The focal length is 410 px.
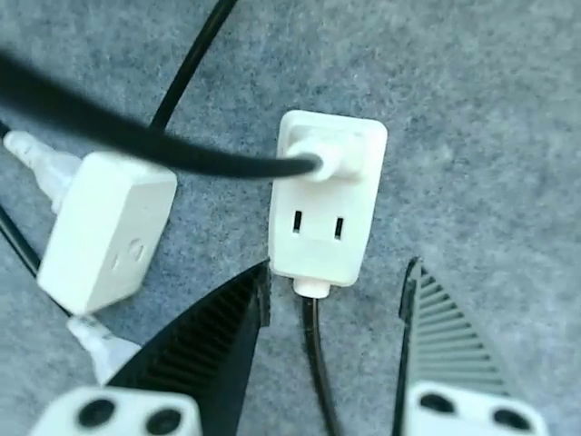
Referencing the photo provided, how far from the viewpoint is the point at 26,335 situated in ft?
0.601

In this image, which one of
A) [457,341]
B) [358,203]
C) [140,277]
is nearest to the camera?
[457,341]

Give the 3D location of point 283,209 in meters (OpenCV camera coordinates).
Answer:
(-0.001, -0.003, 0.131)

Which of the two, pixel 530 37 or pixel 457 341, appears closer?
pixel 457 341

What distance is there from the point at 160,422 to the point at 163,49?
0.433 feet

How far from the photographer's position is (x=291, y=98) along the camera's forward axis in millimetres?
148

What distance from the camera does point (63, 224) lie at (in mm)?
132

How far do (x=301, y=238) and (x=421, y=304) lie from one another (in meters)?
0.043

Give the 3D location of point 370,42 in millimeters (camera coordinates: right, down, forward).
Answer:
(28, -61, 141)

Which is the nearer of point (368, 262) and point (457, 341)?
point (457, 341)

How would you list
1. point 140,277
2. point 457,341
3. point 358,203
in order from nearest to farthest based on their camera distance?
point 457,341, point 358,203, point 140,277

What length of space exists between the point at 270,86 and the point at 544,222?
105mm

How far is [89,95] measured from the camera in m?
0.163

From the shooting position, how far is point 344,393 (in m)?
0.158

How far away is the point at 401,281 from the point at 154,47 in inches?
4.99

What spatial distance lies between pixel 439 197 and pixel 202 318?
90 millimetres

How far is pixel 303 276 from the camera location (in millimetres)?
134

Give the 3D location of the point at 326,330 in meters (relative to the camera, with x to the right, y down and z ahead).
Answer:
(0.015, 0.042, 0.156)

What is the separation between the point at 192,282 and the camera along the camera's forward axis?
0.544 ft

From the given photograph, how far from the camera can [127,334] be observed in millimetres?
173

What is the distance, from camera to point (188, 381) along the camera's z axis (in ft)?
0.279

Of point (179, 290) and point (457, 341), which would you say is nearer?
point (457, 341)

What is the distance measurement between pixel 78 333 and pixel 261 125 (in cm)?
11.2
